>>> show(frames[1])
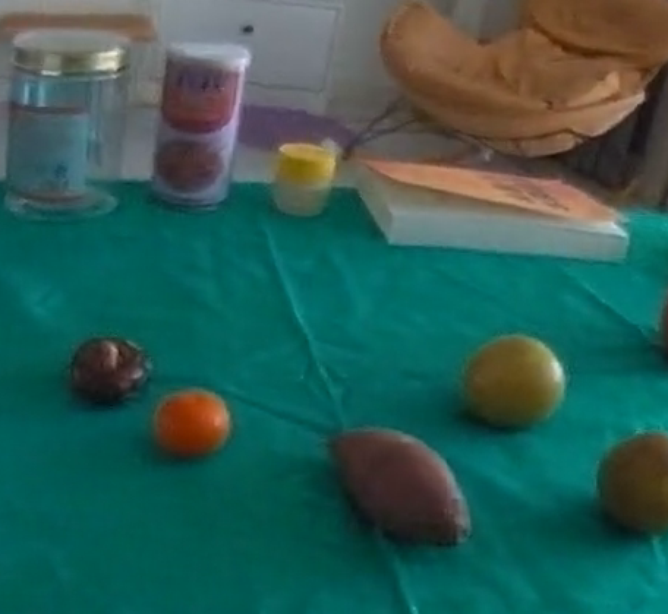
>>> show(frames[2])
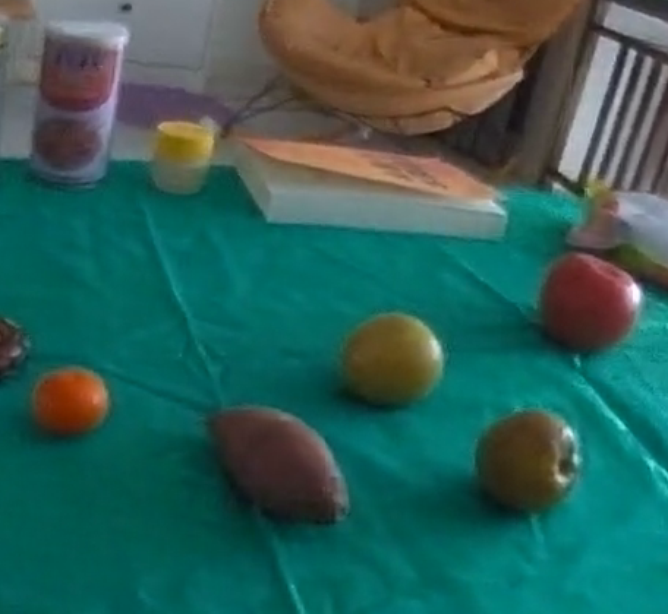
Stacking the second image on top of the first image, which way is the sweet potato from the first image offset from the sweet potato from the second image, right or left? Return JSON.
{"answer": "right"}

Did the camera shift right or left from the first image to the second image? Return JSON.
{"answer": "right"}

